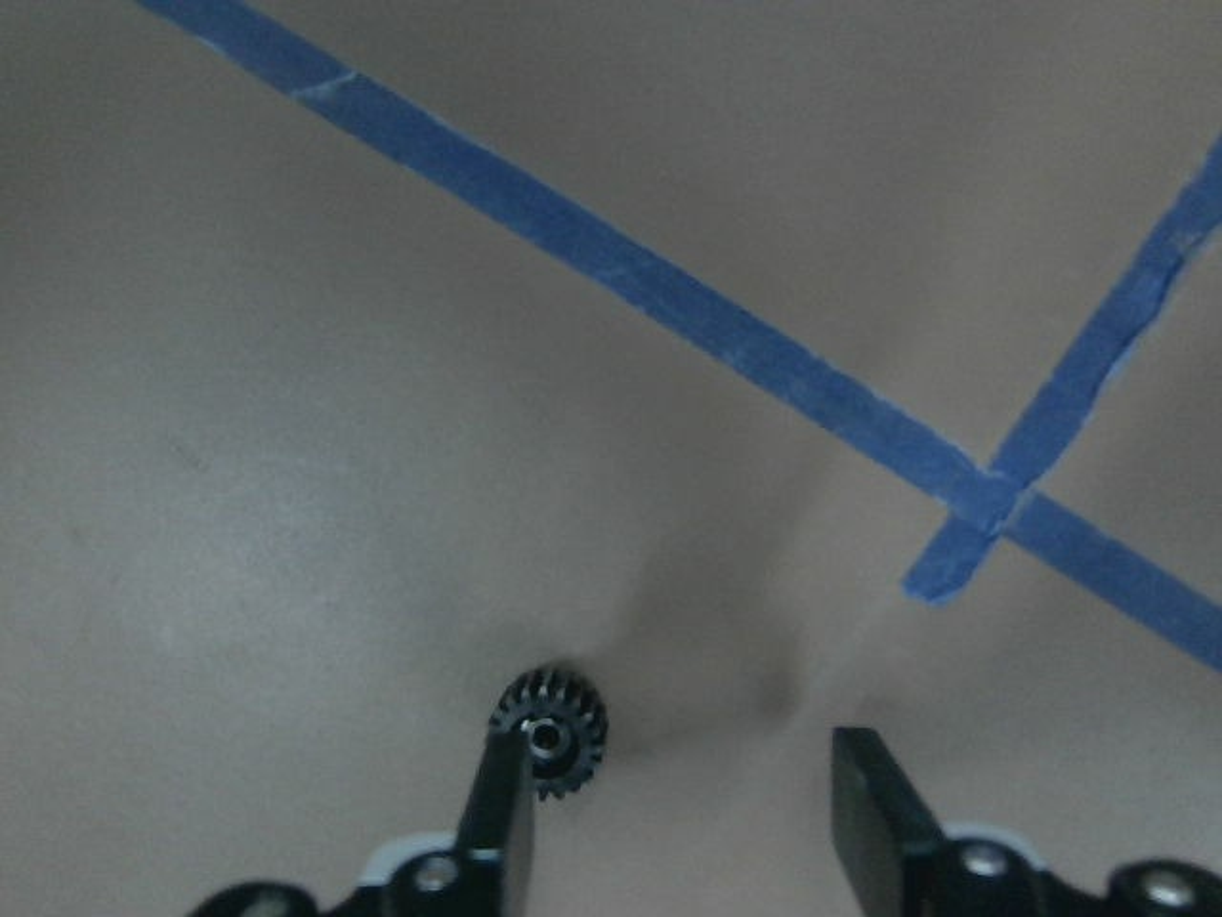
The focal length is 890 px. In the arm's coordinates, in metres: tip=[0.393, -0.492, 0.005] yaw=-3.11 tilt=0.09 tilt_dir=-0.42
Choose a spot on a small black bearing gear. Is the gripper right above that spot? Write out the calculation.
Small black bearing gear: pixel (554, 705)
Where the gripper would land: (680, 754)
Offset right in the image: about -0.024 m
Offset up in the image: about 0.013 m
Image right, in the arm's axes = (cos(yaw), sin(yaw)) = (cos(-3.11), sin(-3.11)) = (-1.000, -0.032)
Image up, in the arm's axes = (-sin(yaw), cos(yaw)) = (0.032, -1.000)
Move = offset right * image right + offset up * image up = -0.024 * (-1.000, -0.032) + 0.013 * (0.032, -1.000) = (0.024, -0.012) m
New position = tip + move = (0.393, -0.492) + (0.024, -0.012) = (0.417, -0.504) m
Distance to move = sqrt(0.024^2 + (-0.012)^2) = 0.027 m
Lined up (within 0.02 m)? 0.027 >= 0.02, so no
